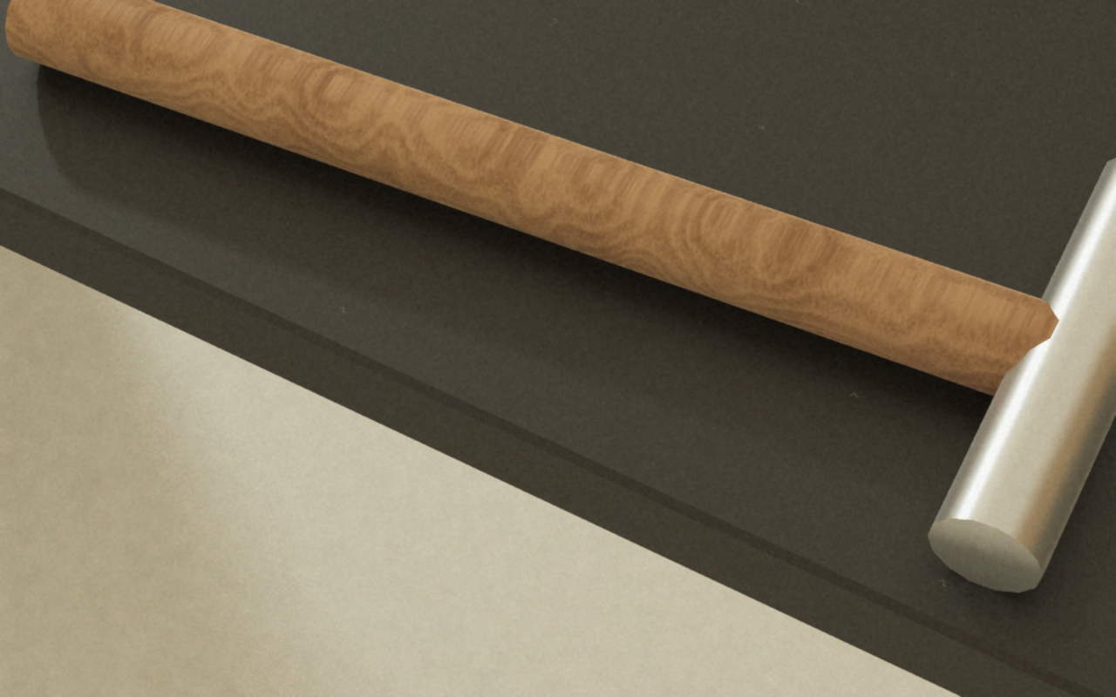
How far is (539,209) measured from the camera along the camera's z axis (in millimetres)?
690

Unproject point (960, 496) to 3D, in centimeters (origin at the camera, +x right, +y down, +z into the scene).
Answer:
(8.8, 3.2, 62.9)

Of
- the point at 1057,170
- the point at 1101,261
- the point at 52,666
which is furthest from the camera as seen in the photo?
the point at 52,666

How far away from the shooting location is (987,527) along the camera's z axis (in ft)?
2.042

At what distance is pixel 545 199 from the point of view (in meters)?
0.688

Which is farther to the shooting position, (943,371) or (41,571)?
(41,571)

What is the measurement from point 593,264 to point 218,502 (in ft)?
3.316

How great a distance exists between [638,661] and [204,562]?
262 mm

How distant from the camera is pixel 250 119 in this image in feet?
2.352

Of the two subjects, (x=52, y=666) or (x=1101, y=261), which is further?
(x=52, y=666)

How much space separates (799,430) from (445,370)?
0.087m

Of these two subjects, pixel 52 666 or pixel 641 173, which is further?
pixel 52 666

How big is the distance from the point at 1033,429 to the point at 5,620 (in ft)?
3.642

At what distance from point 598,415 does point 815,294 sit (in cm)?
5.9

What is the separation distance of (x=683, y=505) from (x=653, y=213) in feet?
0.232

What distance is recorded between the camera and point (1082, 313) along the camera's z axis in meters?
0.651

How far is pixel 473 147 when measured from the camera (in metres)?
0.695

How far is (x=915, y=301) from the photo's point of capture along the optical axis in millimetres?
659

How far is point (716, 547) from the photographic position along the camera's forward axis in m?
0.666

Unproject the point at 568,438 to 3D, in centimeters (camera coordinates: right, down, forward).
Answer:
(0.2, 2.1, 67.5)

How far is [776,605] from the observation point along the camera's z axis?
67.3 centimetres

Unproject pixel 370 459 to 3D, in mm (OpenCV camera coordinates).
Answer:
(-111, 66, 1694)

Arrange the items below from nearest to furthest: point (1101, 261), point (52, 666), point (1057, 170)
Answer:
point (1101, 261)
point (1057, 170)
point (52, 666)
